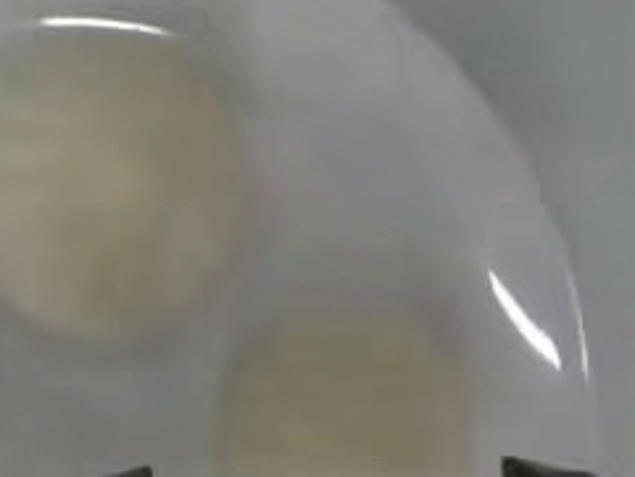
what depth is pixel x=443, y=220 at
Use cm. 28.4 cm
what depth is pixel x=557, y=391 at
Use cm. 29.2 cm
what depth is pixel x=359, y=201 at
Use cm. 27.7 cm
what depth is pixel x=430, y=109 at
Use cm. 27.9 cm
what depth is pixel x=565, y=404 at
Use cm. 29.3 cm
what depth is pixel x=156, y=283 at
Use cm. 25.3 cm
